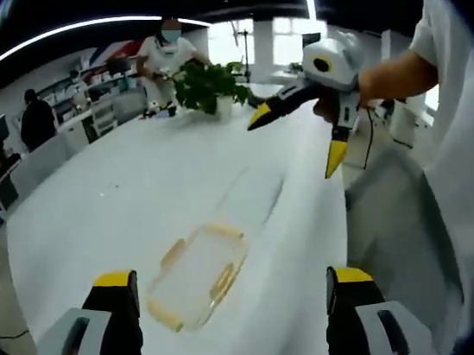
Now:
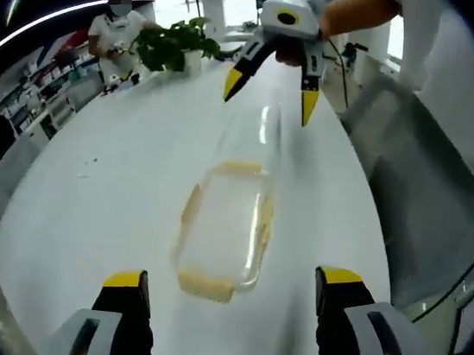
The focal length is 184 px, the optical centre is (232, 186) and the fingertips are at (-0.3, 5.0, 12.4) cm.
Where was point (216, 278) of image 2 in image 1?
[171, 314]
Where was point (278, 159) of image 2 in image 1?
[263, 228]
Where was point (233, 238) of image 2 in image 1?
[195, 289]
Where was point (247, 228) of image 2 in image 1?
[208, 285]
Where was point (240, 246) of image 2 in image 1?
[197, 297]
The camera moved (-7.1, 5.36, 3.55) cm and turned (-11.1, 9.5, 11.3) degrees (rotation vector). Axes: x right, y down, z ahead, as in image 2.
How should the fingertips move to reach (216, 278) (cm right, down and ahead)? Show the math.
In image 1: (171, 314)
Lens distortion: too large to triangulate
Depth ~ 19.2 cm
Right of the camera ~ -1.8 cm
Down from the camera ~ 10.6 cm
From the fingertips = (right, down, depth) - fingertips = (-1.8, 10.6, 19.2) - (-0.3, 5.0, 12.4) = (-1.5, 5.6, 6.8) cm
Between the fingers? no
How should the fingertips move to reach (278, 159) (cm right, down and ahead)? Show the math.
In image 1: (263, 228)
Lens distortion: small
Without the rotation = (263, 228) rotated by (11.1, -9.5, -11.3) degrees = (236, 188)
Shift in x = 236 - 278 = -42 px
Pixels from centre = 236 - 232 = 4 px
Depth = (focal length * move right - pixels from centre * move ahead) / shift = (184 * (-7.1) - 4 * 3.55) / (-42) = (-1306.4 - 14.2) / (-42) = -1320.6 / (-42) = 31.4 cm
Right of the camera ~ 8.1 cm
Down from the camera ~ -4.8 cm
From the fingertips = (right, down, depth) - fingertips = (8.1, -4.8, 31.4) - (-0.3, 5.0, 12.4) = (8.4, -9.8, 19.0) cm
Between the fingers? no
